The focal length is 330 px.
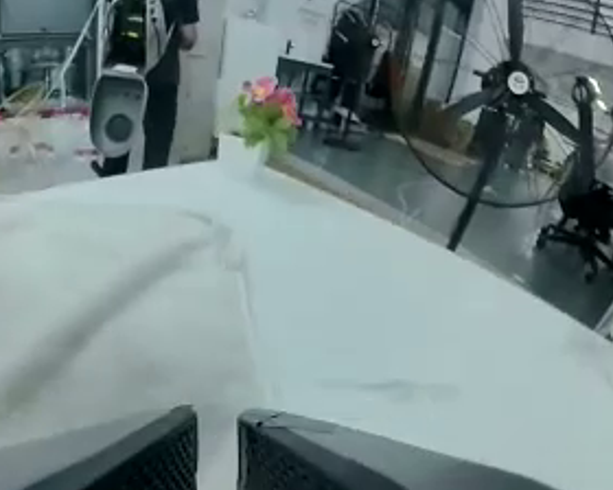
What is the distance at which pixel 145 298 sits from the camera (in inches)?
8.56

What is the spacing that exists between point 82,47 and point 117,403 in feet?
10.880

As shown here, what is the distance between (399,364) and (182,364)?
15.3cm

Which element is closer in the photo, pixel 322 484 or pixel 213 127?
pixel 322 484

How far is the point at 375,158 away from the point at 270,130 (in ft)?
9.839

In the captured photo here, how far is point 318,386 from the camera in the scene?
0.659 ft

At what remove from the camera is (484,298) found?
36.2 cm

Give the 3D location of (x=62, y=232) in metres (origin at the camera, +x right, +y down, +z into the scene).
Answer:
(-0.232, -0.013, 0.260)

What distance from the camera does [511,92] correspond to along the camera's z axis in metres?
0.950

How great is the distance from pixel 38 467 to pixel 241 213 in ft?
1.173

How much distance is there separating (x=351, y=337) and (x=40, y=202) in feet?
1.179

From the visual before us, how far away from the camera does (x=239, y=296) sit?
0.834 feet

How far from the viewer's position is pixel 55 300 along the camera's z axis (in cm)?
18.8

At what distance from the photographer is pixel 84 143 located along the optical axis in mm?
2095

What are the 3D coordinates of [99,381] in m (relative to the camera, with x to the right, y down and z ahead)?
(-0.111, 0.077, 0.150)

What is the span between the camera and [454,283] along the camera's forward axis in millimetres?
375

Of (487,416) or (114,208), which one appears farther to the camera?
(114,208)

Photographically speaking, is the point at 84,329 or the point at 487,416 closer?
the point at 84,329

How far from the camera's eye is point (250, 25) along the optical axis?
2.475 meters

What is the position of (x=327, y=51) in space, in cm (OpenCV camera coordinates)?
(31.8, -220.7, 356.7)

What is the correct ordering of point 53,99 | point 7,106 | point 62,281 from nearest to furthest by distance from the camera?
point 62,281 < point 7,106 < point 53,99

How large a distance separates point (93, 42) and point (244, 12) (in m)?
1.370

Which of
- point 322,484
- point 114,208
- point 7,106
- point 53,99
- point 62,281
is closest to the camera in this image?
point 322,484
